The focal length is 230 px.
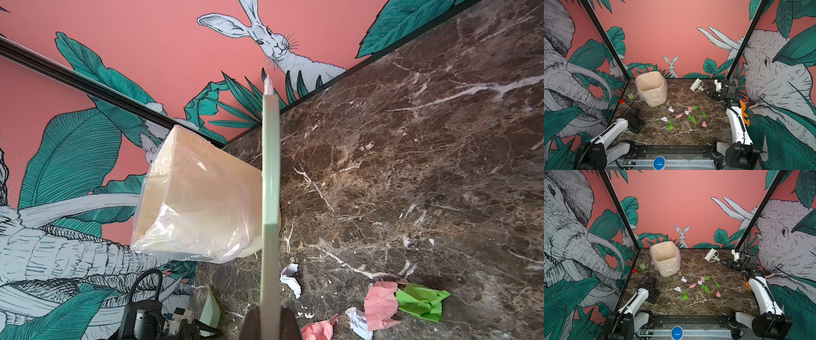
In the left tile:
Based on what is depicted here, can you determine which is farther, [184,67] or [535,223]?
[184,67]

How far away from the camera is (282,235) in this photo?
1.691ft

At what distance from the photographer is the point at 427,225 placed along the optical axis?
1.000 ft

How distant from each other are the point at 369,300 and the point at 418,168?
0.615 feet

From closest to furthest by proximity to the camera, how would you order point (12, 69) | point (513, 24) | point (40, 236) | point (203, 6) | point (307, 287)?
point (513, 24)
point (307, 287)
point (203, 6)
point (40, 236)
point (12, 69)

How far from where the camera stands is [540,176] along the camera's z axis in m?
0.245

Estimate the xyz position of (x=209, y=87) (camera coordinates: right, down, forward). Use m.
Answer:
(-0.188, -0.224, 0.702)

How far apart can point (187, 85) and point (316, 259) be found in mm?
594

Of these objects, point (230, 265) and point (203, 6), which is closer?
point (203, 6)

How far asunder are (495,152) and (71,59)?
3.220 ft

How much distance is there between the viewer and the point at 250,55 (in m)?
0.573

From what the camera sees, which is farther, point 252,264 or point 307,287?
point 252,264

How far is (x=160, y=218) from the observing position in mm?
361

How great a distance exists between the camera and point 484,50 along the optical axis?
1.077 feet

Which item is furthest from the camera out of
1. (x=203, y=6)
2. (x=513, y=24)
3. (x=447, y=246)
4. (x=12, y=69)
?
(x=12, y=69)

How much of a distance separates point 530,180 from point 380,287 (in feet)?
0.636

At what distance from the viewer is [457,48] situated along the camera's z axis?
357 mm

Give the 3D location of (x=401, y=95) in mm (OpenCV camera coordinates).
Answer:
(216, -114, 401)

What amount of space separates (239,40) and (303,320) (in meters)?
0.561

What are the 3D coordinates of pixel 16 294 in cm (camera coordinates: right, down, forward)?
(-67.7, 30.7, 56.9)

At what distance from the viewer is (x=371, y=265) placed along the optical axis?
1.124 ft

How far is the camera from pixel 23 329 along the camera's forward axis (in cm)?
56.4

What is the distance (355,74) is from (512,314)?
0.426 m
